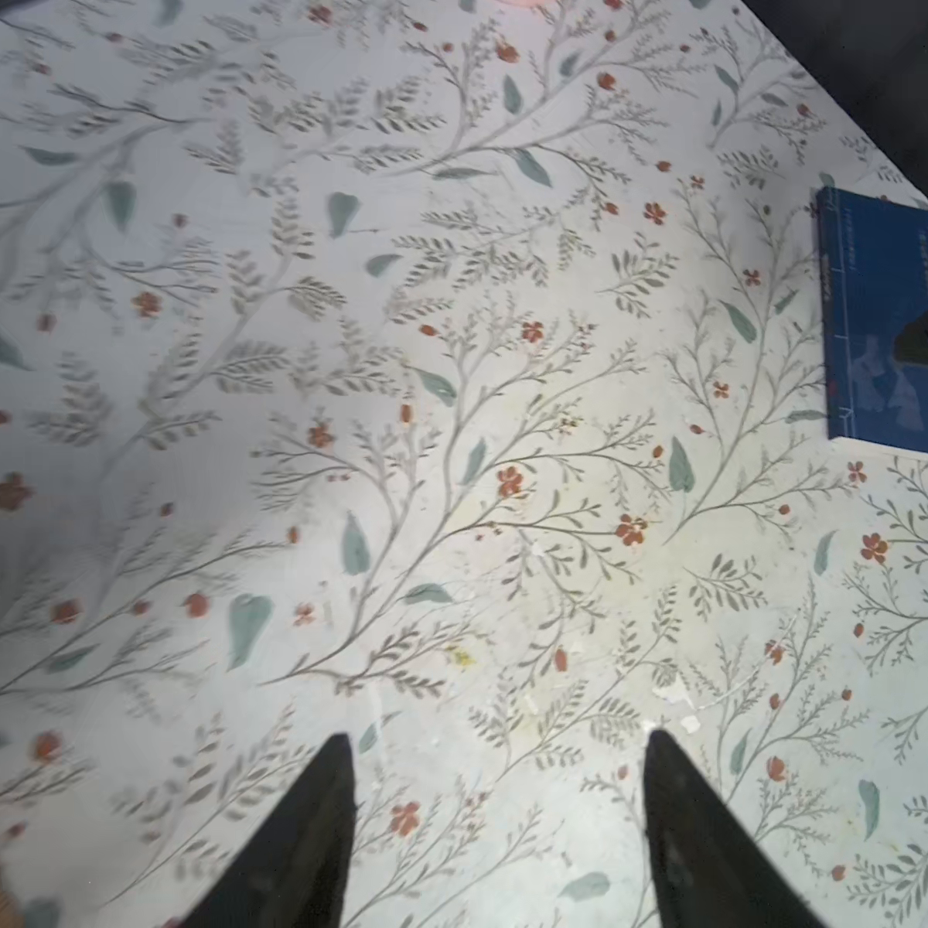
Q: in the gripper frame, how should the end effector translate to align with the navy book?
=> Needs 11.5 inches to the right and 1.7 inches up to point at the navy book.
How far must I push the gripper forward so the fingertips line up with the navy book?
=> 13.2 inches forward.
